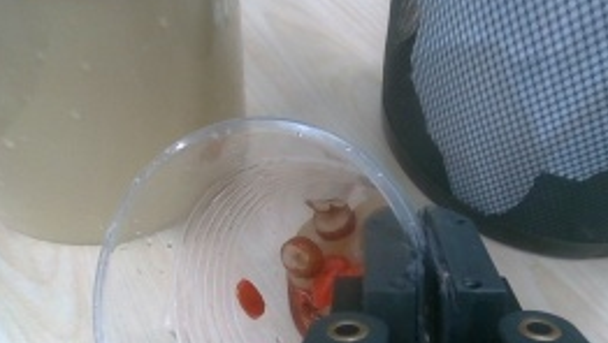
Input: Depth of the spot at pixel (205, 63) from the viewer?
Output: 7.6 in
Input: Please identify which of the spot at pixel (93, 45) and the spot at pixel (451, 223) is nearest the camera.
Output: the spot at pixel (451, 223)
Input: Say the depth of the spot at pixel (100, 172).
Output: 8.0 in
Input: Who's closer to the camera, the spot at pixel (595, 207) or the spot at pixel (154, 1)?
Output: the spot at pixel (154, 1)
Input: distance between the spot at pixel (351, 316) and the spot at pixel (100, 172)?
Output: 6.1 in
Input: Please give distance of the spot at pixel (205, 63) from the spot at pixel (451, 223).
Output: 4.8 in
Input: Camera-to-spot at pixel (351, 316) range?
Output: 2.9 in
